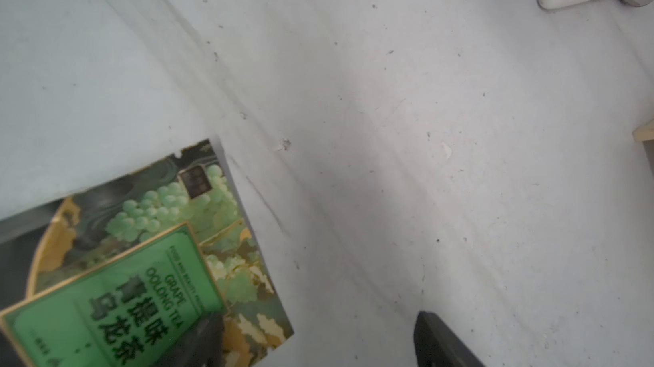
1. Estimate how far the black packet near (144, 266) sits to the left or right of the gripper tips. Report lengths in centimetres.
Left 5.9 centimetres
